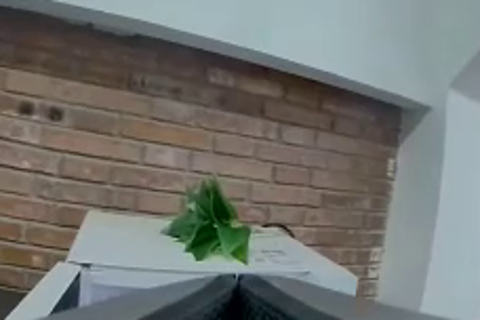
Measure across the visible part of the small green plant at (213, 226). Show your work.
Actual size: about 13.8 cm
Edge pixels: (185, 201), (248, 258)
Apparent size = sqrt((248 - 185)^2 + (258 - 201)^2) = 85 px
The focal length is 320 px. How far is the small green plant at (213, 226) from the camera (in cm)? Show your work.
Distance from the camera = focal length * actual size / apparent size = 320 * 13.8 / 85 = 52.0 cm
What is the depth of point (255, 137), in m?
0.85
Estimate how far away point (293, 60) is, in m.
0.75
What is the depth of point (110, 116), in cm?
72.2
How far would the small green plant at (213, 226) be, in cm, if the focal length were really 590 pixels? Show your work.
Distance from the camera = focal length * actual size / apparent size = 590 * 13.8 / 85 = 95.8 cm
